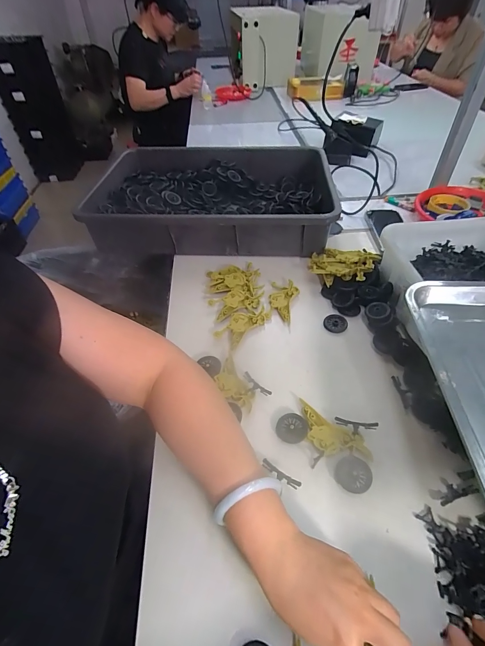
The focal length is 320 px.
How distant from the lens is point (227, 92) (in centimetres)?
151.1

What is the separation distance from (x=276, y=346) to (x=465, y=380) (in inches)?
9.66

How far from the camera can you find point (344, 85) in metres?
1.478

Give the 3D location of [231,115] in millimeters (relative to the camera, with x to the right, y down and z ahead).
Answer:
(-47, -903, 1389)

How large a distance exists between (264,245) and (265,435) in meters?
0.375

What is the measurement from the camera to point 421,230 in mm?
558

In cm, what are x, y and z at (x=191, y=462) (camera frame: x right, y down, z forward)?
(-4.8, 13.2, 30.0)

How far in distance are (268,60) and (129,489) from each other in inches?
80.05

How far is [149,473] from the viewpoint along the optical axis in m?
0.382

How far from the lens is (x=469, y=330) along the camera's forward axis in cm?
38.6

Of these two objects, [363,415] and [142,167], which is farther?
[142,167]

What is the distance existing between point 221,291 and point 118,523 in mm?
372

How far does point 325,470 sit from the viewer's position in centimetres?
37.0

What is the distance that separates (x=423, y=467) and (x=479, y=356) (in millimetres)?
143

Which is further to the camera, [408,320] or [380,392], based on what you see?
[408,320]

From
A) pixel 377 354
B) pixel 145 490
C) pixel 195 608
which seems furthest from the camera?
pixel 377 354

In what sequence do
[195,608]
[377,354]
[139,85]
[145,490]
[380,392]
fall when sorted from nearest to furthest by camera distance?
[195,608] → [145,490] → [380,392] → [377,354] → [139,85]

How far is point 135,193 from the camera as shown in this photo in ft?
2.367

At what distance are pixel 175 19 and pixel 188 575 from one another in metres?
1.905

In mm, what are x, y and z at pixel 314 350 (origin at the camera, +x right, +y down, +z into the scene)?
(110, 43, 492)

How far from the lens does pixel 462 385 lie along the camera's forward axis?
0.333m

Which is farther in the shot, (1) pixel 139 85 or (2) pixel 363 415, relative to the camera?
(1) pixel 139 85

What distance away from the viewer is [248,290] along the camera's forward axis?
22.68 inches
